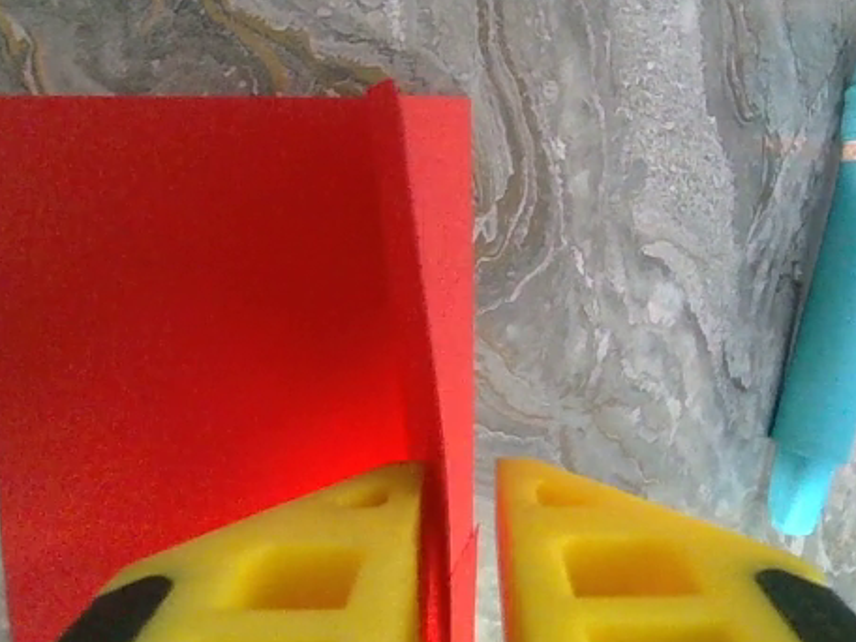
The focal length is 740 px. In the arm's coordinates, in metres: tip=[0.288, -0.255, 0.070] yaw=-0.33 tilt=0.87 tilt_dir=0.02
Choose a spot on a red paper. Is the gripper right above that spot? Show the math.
Red paper: pixel (226, 312)
Going straight down, the gripper lands at: (278, 409)
Gap right in the picture ≈ -0.006 m
Gap up in the picture ≈ 0.017 m
Picture right, in the arm's axes = (cos(yaw), sin(yaw)) = (cos(-0.33), sin(-0.33)) = (0.946, -0.324)
Picture up, in the arm's axes = (-sin(yaw), cos(yaw)) = (0.324, 0.946)
Move = gap right · picture right + gap up · picture up = -0.006 · (0.946, -0.324) + 0.017 · (0.324, 0.946) = (0.000, 0.018) m
Goal = tip + move = (0.288, -0.255) + (0.000, 0.018) = (0.288, -0.237) m
Distance to move = √(0.000² + 0.018²) = 0.018 m
Lined up (within 0.02 m)? 0.018 < 0.02, so yes
